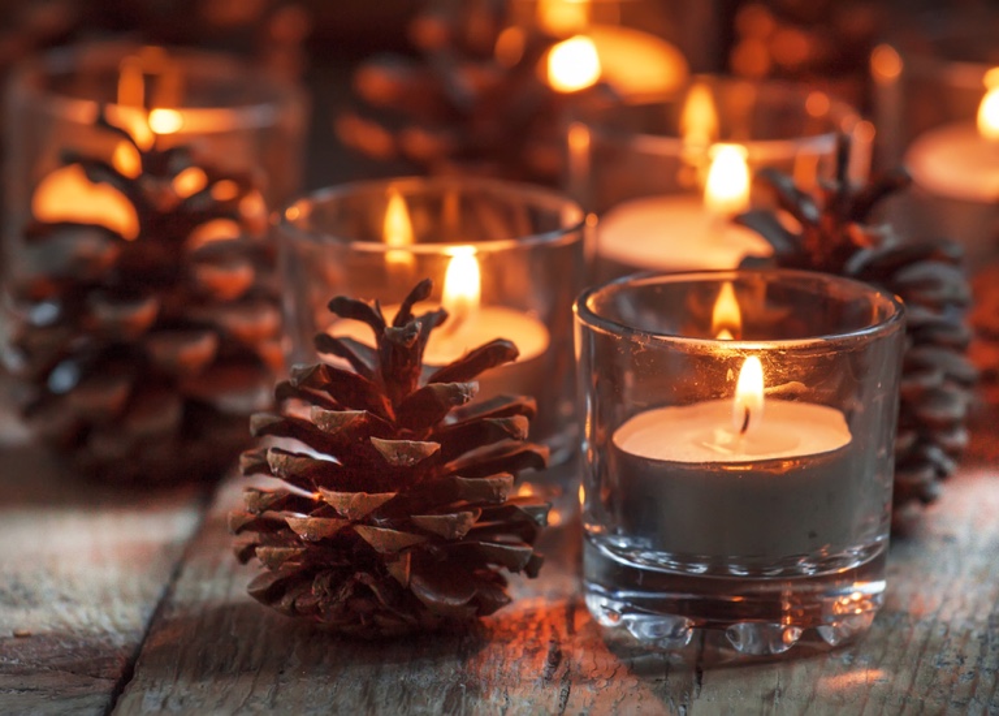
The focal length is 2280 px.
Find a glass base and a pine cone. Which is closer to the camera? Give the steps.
Glass base: pixel (731, 605), depth ≈ 36.5 cm
Pine cone: pixel (920, 294), depth ≈ 40.8 cm
Compare the depths: 36.5 < 40.8
Answer: glass base
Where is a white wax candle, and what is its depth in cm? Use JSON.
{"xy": [739, 481], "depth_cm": 35.9}
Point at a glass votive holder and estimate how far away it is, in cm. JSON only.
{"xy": [736, 456], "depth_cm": 36.4}
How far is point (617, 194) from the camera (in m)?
0.496
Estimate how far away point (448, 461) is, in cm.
37.3
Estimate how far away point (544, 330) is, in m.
0.416
